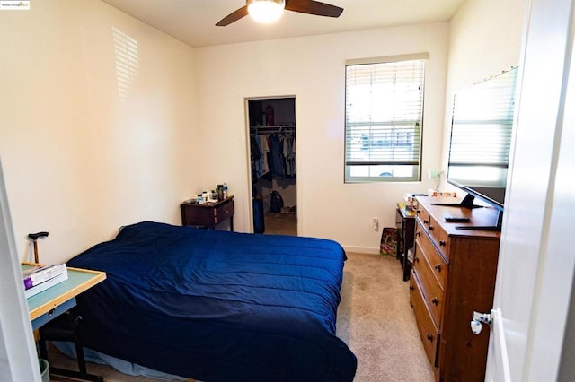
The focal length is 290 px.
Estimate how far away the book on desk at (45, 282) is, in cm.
155.8
